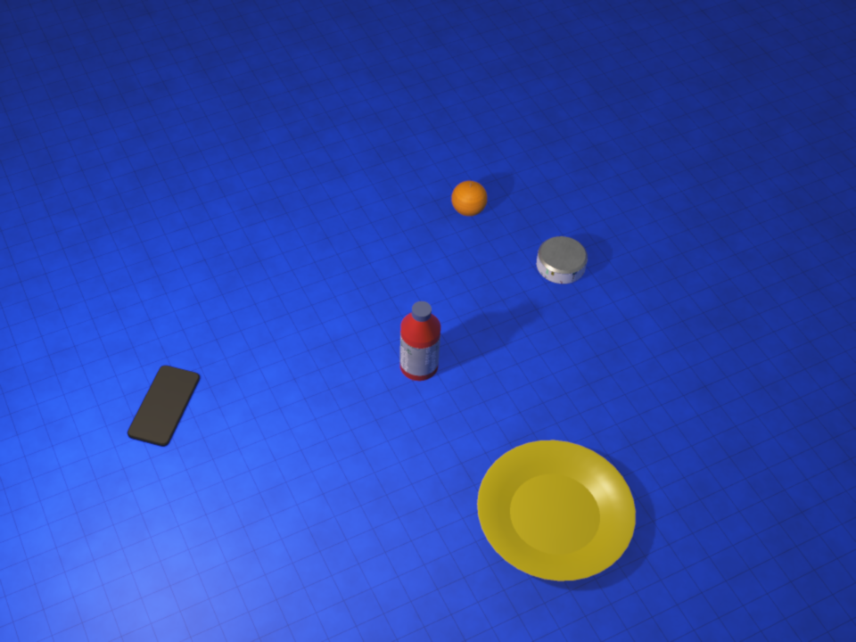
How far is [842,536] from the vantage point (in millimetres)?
1770

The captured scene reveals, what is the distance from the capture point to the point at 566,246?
80.89 inches

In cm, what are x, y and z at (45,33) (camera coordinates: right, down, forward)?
(-76.8, -57.8, 240.4)

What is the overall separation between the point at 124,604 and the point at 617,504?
72.3cm

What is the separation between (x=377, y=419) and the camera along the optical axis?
1868 millimetres

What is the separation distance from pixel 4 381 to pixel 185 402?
29.3 cm

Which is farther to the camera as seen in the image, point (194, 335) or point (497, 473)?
point (194, 335)

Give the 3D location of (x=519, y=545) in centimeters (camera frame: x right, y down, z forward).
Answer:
(13.3, 32.5, 173.4)

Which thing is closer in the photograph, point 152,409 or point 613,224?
point 152,409

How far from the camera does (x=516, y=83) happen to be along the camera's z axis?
236.0 cm

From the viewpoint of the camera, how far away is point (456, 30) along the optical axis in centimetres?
245.2

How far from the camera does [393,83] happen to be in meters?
2.347

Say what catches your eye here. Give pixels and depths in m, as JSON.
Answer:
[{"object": "bottle", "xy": [420, 342], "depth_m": 1.834}, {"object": "plate", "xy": [556, 510], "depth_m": 1.776}]

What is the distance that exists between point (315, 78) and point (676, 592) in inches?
48.02

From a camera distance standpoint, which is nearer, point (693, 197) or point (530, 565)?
point (530, 565)

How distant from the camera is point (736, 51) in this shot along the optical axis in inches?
96.14

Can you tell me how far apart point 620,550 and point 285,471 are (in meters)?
0.509

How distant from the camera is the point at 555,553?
173.3 centimetres
